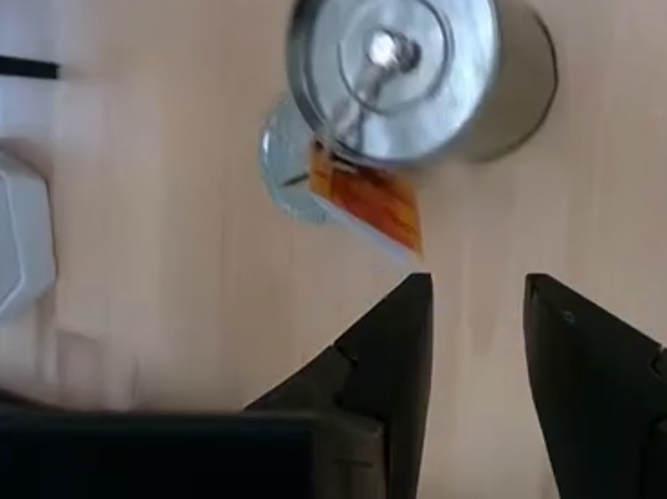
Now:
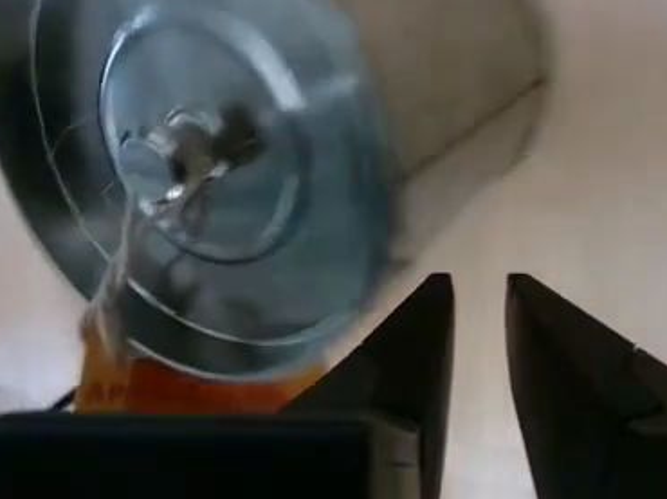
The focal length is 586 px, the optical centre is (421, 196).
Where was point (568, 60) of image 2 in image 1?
[568, 81]
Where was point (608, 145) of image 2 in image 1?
[589, 132]
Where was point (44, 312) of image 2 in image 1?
[147, 265]
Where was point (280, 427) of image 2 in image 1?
on the gripper
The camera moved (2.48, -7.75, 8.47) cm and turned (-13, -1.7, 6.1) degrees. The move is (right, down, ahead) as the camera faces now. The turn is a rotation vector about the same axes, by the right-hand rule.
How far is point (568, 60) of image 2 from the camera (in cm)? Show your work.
Same point in image 1: (568, 81)
Lens distortion: small
Corrected for the turn = (568, 81) rotated by (13, 1.7, -6.1) degrees = (577, -85)
Parallax in y = -85 − 60 = -145 px
Pixels from centre = -85 − 196 = -281 px
Depth = (focal length × move down − pixels from centre × move ahead) ÷ parallax = (586 × (-7.75) − (-281) × 8.47) ÷ (-145) = (-4541.5 − (-2380.07)) ÷ (-145) = -2161.43 ÷ (-145) = 14.9 cm
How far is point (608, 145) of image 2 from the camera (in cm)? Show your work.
Same point in image 1: (589, 132)
Lens distortion: small
Corrected for the turn = (589, 132) rotated by (13, 1.7, -6.1) degrees = (602, -30)
Parallax in y = -30 − 145 = -175 px
Pixels from centre = -30 − 196 = -226 px
Depth = (focal length × move down − pixels from centre × move ahead) ÷ parallax = (586 × (-7.75) − (-226) × 8.47) ÷ (-175) = (-4541.5 − (-1914.22)) ÷ (-175) = -2627.28 ÷ (-175) = 15.0 cm
